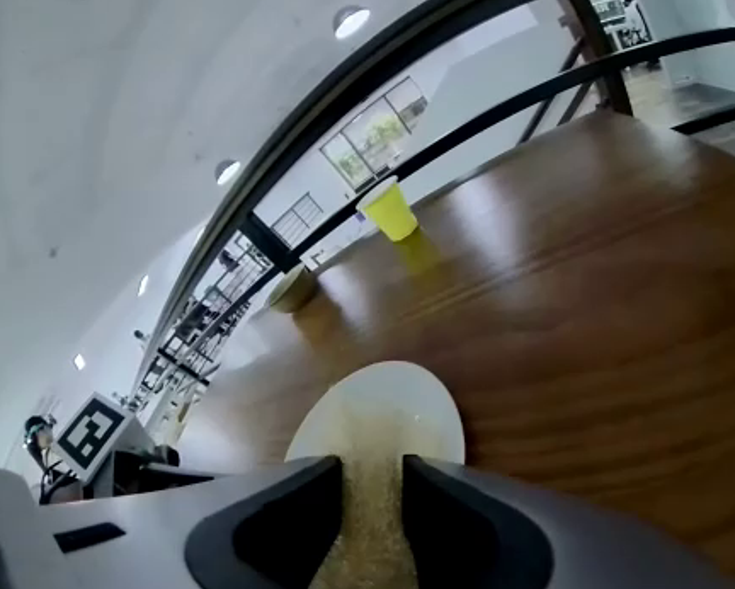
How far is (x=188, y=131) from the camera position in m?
3.301

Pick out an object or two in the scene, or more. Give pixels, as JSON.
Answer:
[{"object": "cream scrubber", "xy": [366, 525]}]

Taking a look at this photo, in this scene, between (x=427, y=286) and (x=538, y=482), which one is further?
(x=427, y=286)

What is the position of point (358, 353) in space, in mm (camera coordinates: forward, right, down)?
(261, -10, 61)

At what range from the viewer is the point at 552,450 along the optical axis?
94 millimetres

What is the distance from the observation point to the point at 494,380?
0.144 metres

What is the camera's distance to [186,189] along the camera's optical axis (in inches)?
148.66

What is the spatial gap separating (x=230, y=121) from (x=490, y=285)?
5.318 metres

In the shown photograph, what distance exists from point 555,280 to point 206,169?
524.7cm

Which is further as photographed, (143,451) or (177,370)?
(177,370)

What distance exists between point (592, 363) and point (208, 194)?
5342mm

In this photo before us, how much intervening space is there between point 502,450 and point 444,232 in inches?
10.71

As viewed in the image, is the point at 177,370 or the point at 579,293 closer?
the point at 579,293

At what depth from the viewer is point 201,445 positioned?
1.195 feet

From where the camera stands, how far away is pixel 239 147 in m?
4.167

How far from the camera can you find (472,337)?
0.180 meters

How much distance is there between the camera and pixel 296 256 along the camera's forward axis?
74.7cm

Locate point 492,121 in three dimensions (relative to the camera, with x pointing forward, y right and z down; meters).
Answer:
(0.439, 0.242, -0.347)
